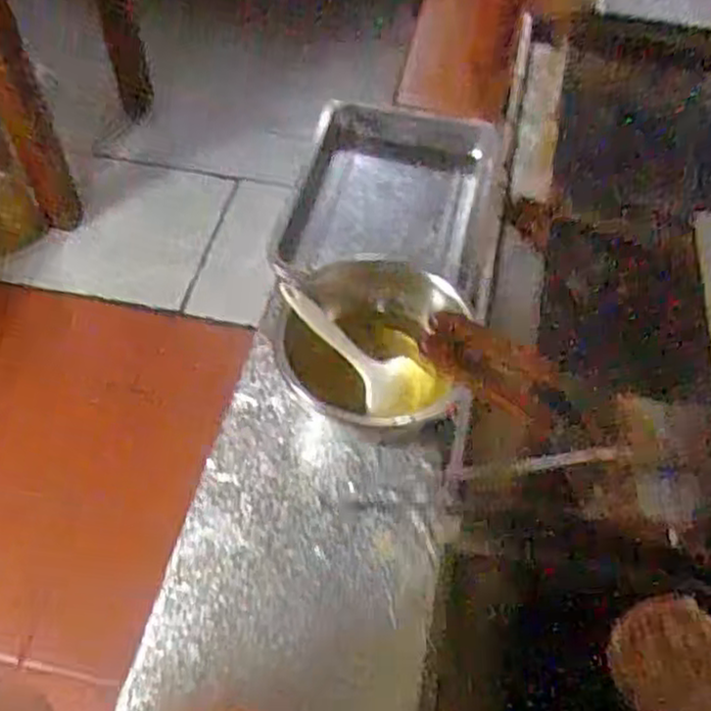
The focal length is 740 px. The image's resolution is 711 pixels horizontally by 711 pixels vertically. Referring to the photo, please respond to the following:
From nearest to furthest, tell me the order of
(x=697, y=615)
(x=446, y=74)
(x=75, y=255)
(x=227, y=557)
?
(x=697, y=615) → (x=227, y=557) → (x=446, y=74) → (x=75, y=255)

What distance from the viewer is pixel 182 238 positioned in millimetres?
1951

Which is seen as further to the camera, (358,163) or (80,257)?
(80,257)

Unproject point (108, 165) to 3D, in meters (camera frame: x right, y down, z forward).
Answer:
(-0.656, -0.503, 1.960)

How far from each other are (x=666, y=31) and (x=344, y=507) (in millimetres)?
648

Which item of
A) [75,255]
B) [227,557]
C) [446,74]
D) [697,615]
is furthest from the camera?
[75,255]

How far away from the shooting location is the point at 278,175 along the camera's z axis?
1.870 meters

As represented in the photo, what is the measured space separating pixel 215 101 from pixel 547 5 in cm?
99.9

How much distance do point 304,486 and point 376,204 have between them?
436 mm

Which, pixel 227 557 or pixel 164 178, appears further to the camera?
pixel 164 178

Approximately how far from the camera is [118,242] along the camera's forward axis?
2022 mm

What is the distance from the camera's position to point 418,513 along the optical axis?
0.776m

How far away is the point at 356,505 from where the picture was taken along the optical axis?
77.6cm

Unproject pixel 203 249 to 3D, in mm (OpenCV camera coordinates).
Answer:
(-418, -291, 2030)

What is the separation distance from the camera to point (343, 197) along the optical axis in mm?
1069

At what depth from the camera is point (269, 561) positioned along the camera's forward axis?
73.7 centimetres

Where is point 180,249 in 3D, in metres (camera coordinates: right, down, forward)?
(-0.468, -0.285, 1.982)

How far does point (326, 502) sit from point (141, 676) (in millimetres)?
236

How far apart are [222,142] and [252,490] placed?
1.264m

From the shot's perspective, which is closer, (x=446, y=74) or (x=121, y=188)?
(x=446, y=74)

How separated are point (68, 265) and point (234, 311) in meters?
0.461

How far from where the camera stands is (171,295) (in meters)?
2.067

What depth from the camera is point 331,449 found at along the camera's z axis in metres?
0.807
